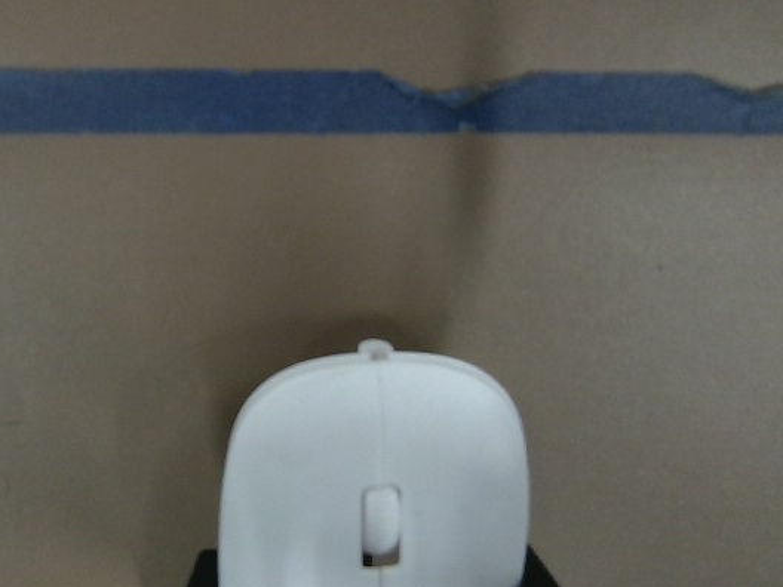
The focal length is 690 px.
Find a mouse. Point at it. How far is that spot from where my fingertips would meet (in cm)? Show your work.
Where the fingertips would meet: pixel (363, 585), depth ≈ 16.0 cm
Mouse: pixel (375, 498), depth ≈ 11.9 cm
Ahead = object depth - fingertip depth = 11.9 - 16.0 = -4.1 cm
Right of the fingertips ≈ -0.1 cm
Down from the fingertips ≈ -3.0 cm
Distance = √(ahead² + right² + down²) = √((-4.1)² + (-0.1)² + (-3.0)²) = 5.1 cm
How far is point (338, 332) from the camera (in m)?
0.131
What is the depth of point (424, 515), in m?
0.121
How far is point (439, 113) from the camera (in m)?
0.114
